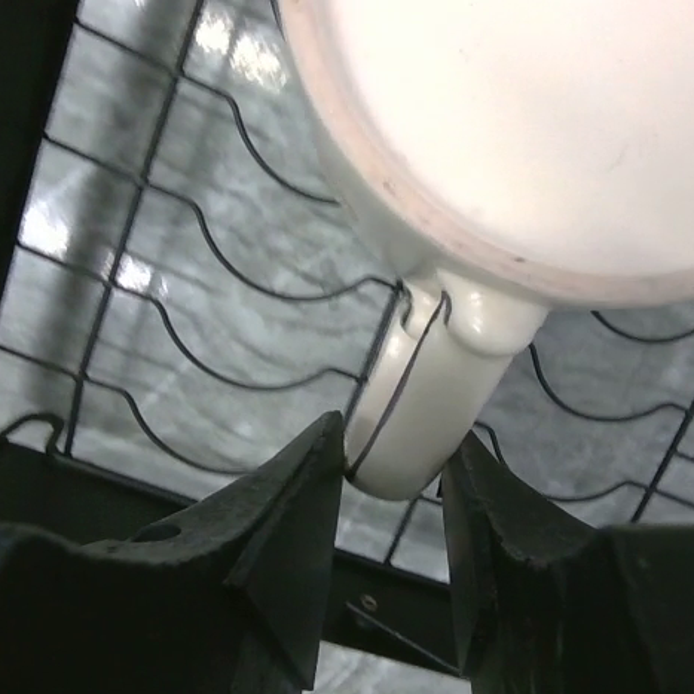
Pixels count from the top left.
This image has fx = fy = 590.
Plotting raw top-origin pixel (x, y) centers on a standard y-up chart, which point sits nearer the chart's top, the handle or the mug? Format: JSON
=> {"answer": "the handle"}
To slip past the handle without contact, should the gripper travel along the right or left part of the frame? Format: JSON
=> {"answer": "left"}
